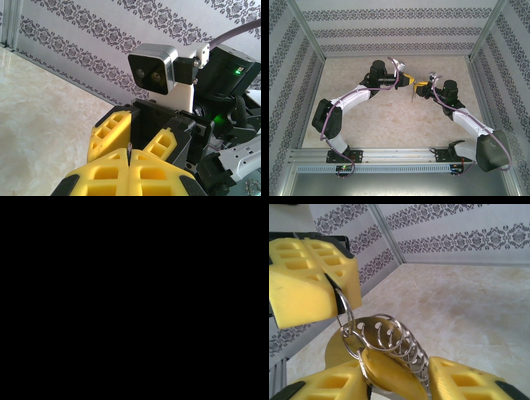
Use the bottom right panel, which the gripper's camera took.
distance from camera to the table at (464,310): 415 millimetres
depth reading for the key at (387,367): 85 millimetres
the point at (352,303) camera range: 91 millimetres
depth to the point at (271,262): 79 millimetres
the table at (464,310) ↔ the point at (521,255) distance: 240 millimetres
